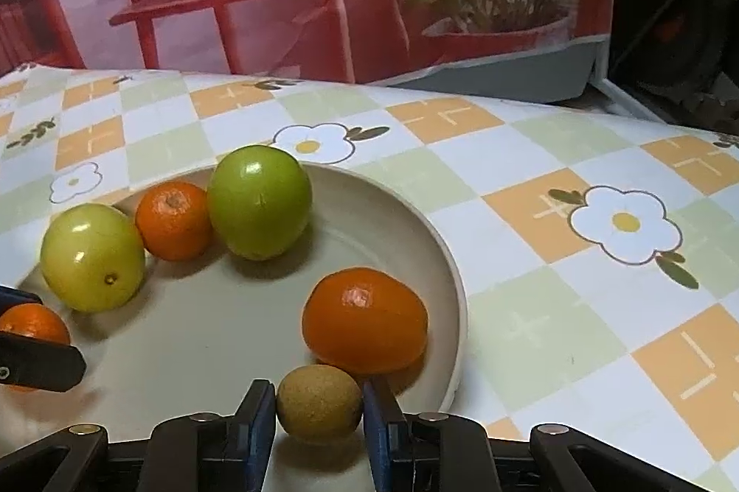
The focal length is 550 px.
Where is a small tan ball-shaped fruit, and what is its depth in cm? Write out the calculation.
Position in the image: (317, 399)
Endpoints: (319, 364), (319, 443)
Size in pixels = 443 − 364 = 79 px
Actual size ≈ 2.1 cm
Distance from the camera = focal length × actual size / size in pixels = 550 × 2.1 / 79 = 14.6 cm
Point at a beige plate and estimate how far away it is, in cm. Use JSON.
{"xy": [206, 326], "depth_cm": 22.7}
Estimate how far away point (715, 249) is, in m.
0.21
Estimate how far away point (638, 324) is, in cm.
19.2
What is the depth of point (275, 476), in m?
0.17
